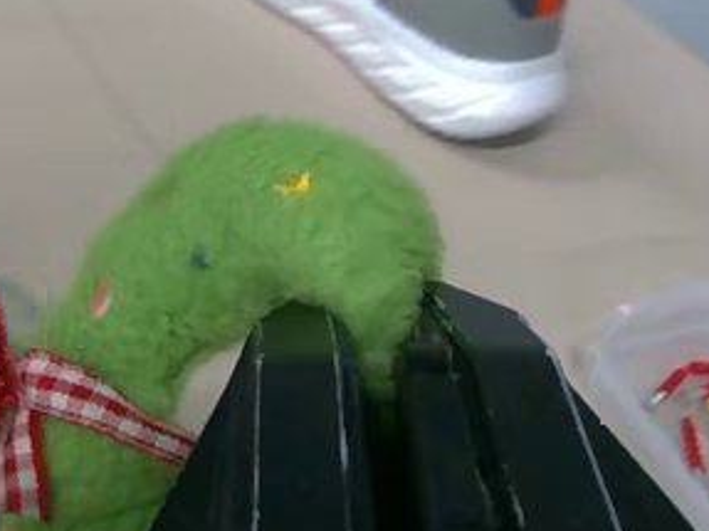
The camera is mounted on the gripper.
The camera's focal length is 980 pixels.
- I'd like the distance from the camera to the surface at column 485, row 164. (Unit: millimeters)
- 505 millimeters.
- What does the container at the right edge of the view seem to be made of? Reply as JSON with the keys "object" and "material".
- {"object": "container", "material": "clear plastic"}
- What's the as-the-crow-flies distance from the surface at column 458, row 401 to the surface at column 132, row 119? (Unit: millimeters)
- 407 millimeters.
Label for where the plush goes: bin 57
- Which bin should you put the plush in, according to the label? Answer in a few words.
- Bin 57
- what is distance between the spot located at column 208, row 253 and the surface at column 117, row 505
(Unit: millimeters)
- 28 millimeters.
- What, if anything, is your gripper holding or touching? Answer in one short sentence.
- My gripper is holding one end of a fuzzy green plush object.
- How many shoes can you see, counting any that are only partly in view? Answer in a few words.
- One shoe
